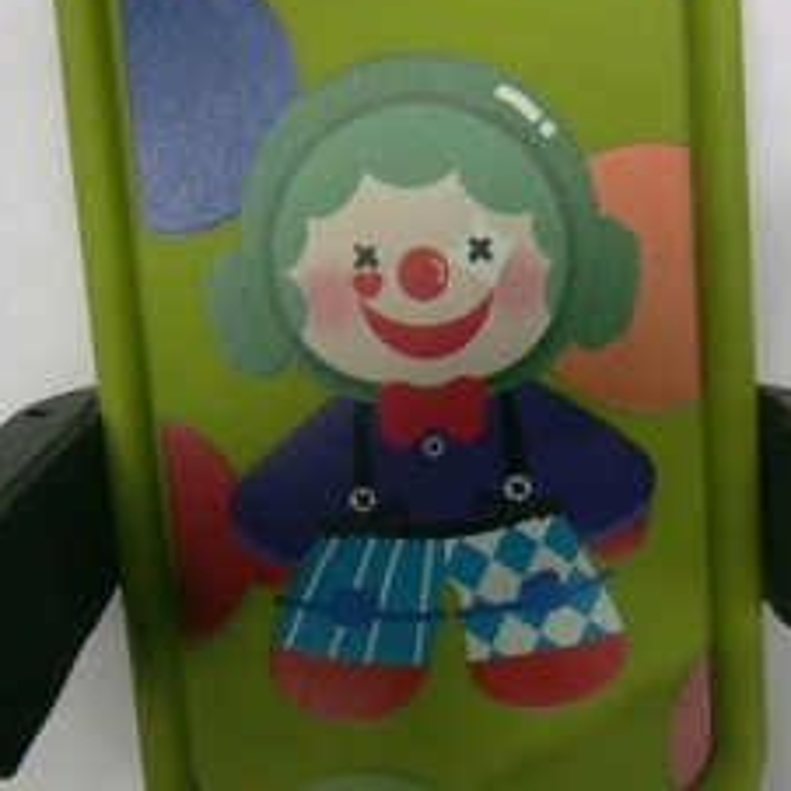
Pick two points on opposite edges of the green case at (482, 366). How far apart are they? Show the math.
Actual size ≈ 6.9 cm
Endpoints: (99, 376), (750, 360)
Size in pixels = √((750 - 99)² + (376 - 360)²) = 651 px
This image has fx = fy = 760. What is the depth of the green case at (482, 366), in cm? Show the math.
Depth = focal length · actual size / size in pixels = 760 · 6.9 / 651 = 8.1 cm
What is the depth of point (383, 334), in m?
0.08
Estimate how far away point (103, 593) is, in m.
0.08
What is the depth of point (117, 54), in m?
0.08
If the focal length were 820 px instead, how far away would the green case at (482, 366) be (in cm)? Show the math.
Depth = focal length · actual size / size in pixels = 820 · 6.9 / 651 = 8.7 cm
